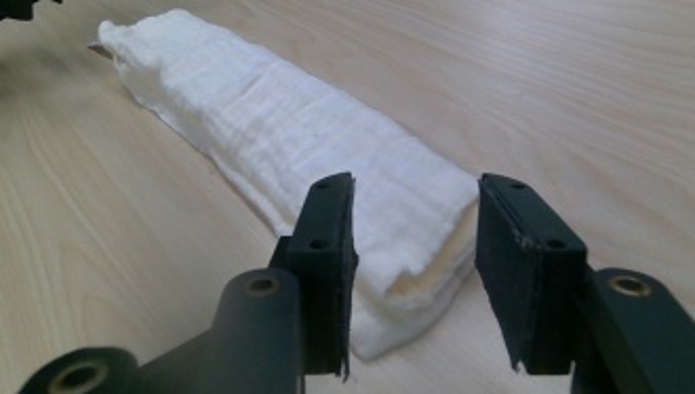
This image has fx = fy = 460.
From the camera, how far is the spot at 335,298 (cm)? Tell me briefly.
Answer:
The depth of the spot at 335,298 is 7.4 cm.
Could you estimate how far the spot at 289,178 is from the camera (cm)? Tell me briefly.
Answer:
From the viewpoint of this photo, the spot at 289,178 is 20.2 cm away.
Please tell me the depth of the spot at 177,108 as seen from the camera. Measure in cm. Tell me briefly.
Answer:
The camera sees the spot at 177,108 at a depth of 26.9 cm.
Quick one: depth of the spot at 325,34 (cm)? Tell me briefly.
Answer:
The camera sees the spot at 325,34 at a depth of 30.4 cm.
